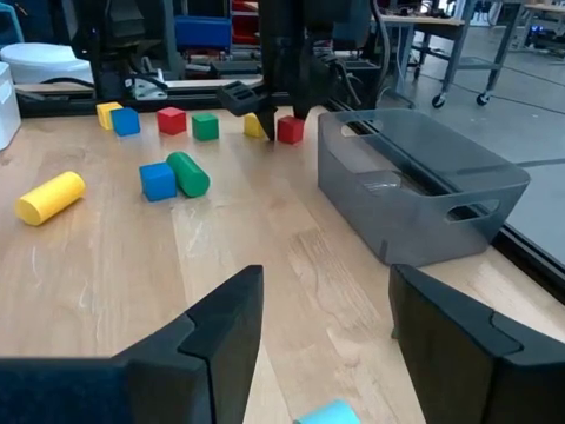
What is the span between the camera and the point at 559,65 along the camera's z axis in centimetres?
521.4

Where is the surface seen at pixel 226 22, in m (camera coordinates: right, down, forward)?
(-0.494, -1.674, 3.378)

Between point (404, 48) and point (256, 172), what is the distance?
148.15 inches

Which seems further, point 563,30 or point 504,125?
point 563,30

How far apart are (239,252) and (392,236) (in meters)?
0.138

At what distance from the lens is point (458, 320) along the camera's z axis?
0.070 m

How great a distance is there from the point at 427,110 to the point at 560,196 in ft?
4.914

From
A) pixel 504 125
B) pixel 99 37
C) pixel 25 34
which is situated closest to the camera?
pixel 99 37

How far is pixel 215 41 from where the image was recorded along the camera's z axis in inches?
134.23

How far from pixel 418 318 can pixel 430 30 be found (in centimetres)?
402.6

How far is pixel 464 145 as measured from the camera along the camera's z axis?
40.8 cm

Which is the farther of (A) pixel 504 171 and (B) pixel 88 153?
(B) pixel 88 153

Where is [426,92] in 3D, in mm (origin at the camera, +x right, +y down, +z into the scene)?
(1477, -1222, 3861)

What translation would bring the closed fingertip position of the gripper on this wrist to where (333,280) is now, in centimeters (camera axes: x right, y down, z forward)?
(3.2, 4.0, 21.9)

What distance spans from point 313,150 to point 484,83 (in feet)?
14.763

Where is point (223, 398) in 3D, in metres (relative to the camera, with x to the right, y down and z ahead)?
(-0.011, 0.034, 0.068)

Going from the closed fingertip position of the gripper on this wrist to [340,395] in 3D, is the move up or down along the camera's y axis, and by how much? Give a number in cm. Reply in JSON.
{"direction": "down", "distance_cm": 9.7}

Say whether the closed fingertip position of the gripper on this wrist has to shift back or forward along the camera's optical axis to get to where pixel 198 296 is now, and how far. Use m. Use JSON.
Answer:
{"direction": "forward", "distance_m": 0.194}

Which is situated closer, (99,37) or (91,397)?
(91,397)

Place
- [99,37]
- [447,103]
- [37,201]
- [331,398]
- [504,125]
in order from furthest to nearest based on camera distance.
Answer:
1. [447,103]
2. [504,125]
3. [99,37]
4. [37,201]
5. [331,398]

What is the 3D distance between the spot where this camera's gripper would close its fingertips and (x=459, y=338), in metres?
0.046

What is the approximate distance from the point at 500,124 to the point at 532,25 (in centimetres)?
282.0

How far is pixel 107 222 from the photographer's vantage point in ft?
1.242

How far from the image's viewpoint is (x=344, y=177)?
1.268ft

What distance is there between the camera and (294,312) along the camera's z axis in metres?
0.295

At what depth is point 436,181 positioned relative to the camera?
45.1 cm

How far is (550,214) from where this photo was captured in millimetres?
2108
